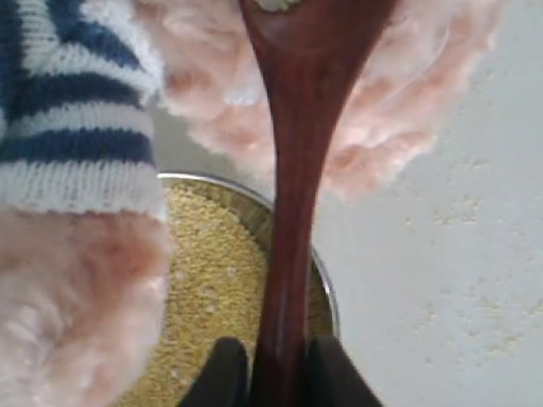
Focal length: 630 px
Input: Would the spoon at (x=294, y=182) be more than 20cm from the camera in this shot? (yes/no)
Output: No
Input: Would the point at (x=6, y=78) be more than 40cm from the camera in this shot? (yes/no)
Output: No
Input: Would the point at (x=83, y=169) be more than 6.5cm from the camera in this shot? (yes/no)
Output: Yes
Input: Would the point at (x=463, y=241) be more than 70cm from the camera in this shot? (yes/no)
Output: No
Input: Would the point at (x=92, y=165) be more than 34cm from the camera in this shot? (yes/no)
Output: No
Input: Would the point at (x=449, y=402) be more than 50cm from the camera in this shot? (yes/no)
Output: No
